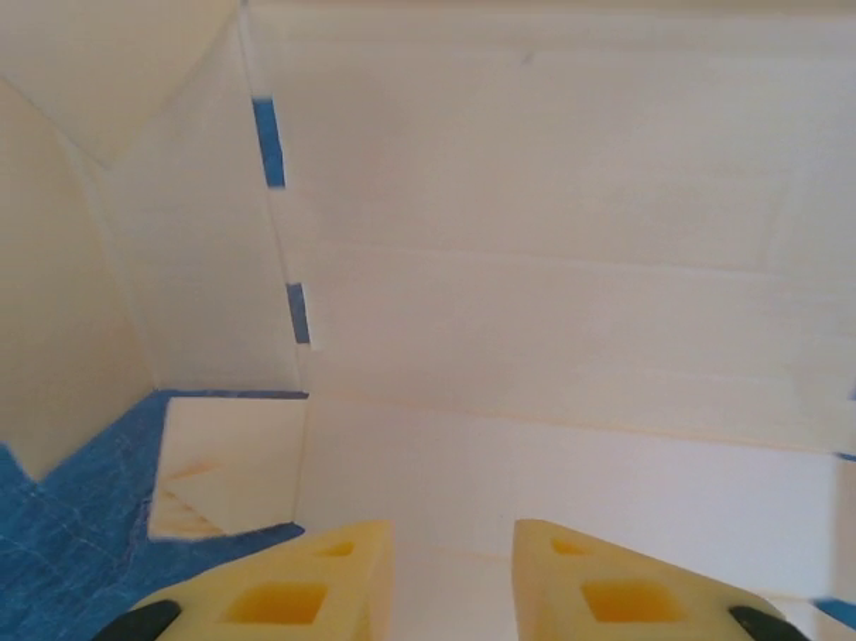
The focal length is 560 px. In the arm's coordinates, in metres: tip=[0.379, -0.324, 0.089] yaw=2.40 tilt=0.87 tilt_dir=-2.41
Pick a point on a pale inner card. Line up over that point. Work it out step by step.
Pale inner card: at (565, 283)
Where the gripper would land: (425, 561)
Error right in the picture ≈ 0.032 m
Error up in the picture ≈ 0.064 m
Picture right, in the arm's axes = (cos(yaw), sin(yaw)) = (cos(2.40), sin(2.40)) = (-0.737, 0.675)
Picture up, in the arm's axes = (-sin(yaw), cos(yaw)) = (-0.675, -0.737)
Move = error right × picture right + error up × picture up = 0.032 × (-0.737, 0.675) + 0.064 × (-0.675, -0.737) = (-0.067, -0.026) m
New position = tip + move = (0.379, -0.324) + (-0.067, -0.026) = (0.312, -0.350) m
Length of the move = √((-0.067)² + (-0.026)²) = 0.072 m
Lined up to begin with (within 0.02 m)? 0.072 ≥ 0.02, so no
